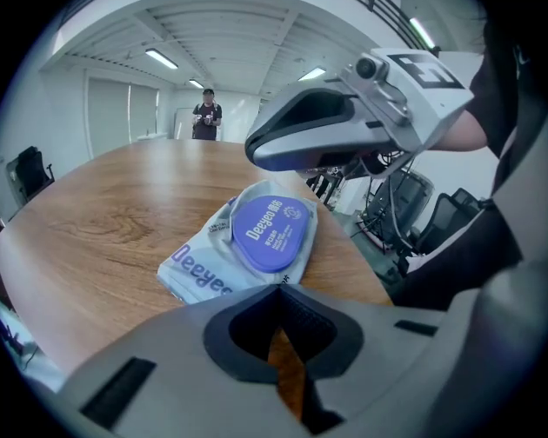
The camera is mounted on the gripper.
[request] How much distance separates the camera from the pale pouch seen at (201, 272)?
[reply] roughly 106 millimeters
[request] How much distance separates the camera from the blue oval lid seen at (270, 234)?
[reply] roughly 135 millimeters
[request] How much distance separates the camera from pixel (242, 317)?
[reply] roughly 62 millimeters
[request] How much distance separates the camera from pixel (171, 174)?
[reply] roughly 255 millimeters
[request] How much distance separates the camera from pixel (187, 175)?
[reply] roughly 265 millimeters
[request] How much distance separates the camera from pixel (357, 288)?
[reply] roughly 128 millimeters
